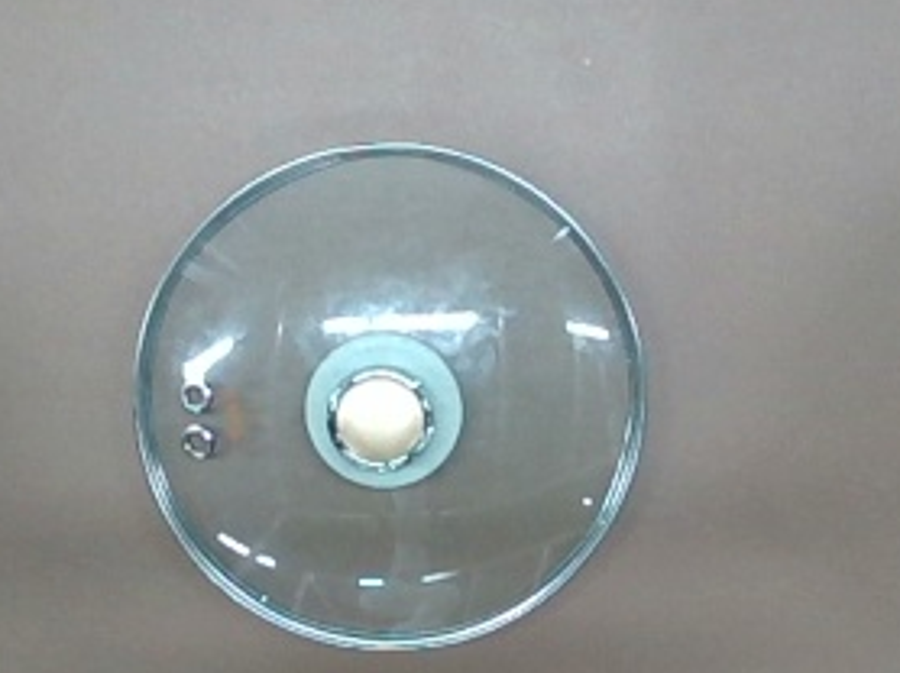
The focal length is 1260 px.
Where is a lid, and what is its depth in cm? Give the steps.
Position in the image: (390, 370)
Edge pixels: (137, 397), (642, 397)
Size in pixels = 642 - 137 = 505 px
True size ~ 23.9 cm
Depth = focal length * true size / size in pixels = 1260 * 23.9 / 505 = 59.6 cm
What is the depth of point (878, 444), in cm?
59.7
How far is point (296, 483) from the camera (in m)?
0.600
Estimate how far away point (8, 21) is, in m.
0.575
